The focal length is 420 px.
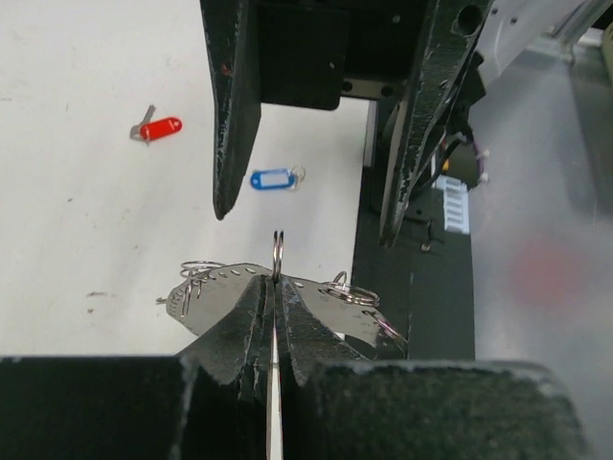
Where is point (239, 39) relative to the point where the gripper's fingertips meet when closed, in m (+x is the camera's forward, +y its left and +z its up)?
(0.006, 0.014, 0.091)

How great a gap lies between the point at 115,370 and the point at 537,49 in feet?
2.540

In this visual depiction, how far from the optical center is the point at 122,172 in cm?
42.6

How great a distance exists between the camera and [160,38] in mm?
519

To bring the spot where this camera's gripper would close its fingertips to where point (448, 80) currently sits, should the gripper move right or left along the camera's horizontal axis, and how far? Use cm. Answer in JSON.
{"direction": "right", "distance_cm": 6.1}

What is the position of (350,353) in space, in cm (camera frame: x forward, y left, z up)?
(8.0, -0.8, -2.4)

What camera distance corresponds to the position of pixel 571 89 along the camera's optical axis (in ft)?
2.040

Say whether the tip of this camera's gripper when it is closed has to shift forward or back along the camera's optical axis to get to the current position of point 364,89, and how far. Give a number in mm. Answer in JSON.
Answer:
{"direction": "forward", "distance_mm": 54}

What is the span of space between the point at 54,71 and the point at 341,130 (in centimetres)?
34.7

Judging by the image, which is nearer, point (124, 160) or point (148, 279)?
point (148, 279)

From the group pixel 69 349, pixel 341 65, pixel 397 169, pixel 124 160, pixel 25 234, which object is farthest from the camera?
pixel 124 160

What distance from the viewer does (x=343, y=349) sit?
8.3 cm

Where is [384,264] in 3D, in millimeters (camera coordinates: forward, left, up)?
(434, -79, -36)

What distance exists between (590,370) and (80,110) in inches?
23.66

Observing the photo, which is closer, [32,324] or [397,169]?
[397,169]

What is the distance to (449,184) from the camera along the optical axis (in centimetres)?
50.1

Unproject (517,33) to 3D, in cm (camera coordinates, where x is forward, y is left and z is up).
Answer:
(36.2, -17.8, 16.7)

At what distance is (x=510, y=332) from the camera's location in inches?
16.80

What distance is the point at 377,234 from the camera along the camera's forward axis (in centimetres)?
45.0

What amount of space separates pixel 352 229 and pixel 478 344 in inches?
6.55

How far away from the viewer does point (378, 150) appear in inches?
19.44

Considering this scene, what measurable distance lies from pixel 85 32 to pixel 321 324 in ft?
1.844

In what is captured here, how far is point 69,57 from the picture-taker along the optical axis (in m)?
0.481

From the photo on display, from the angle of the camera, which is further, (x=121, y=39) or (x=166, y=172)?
(x=121, y=39)

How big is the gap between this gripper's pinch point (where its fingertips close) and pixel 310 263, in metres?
0.272

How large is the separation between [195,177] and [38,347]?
0.710 feet

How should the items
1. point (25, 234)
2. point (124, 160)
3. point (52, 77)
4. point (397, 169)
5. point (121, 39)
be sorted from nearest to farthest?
point (397, 169), point (25, 234), point (124, 160), point (52, 77), point (121, 39)
